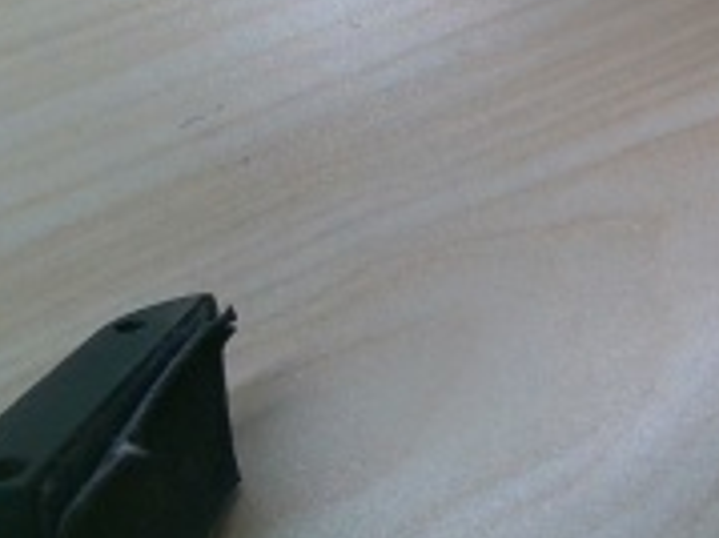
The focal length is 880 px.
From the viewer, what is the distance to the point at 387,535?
0.328ft

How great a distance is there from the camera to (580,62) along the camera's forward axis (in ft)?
0.435

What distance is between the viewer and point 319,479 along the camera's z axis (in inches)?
4.11

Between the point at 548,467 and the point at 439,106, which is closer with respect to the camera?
the point at 548,467

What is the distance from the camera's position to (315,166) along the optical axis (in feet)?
0.419

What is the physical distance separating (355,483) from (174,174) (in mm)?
53

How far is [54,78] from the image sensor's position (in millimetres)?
141

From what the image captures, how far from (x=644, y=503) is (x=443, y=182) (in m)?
0.052

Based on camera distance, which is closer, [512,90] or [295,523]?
[295,523]

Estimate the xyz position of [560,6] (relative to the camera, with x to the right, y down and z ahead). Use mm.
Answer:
(33, -43, 139)

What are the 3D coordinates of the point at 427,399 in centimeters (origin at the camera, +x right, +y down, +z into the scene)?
(0.9, 1.6, 10.8)

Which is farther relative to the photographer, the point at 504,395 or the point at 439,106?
the point at 439,106

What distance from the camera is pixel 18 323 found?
12.0cm

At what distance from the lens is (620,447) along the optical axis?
0.334ft

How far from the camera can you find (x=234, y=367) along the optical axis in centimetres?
11.3

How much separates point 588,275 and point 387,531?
0.139ft

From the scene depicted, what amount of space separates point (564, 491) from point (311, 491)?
0.098 feet

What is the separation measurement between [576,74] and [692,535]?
0.232ft

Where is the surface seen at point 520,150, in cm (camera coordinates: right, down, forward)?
(2.4, -1.7, 12.5)

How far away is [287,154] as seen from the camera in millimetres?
129

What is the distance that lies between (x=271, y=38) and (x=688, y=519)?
95 millimetres
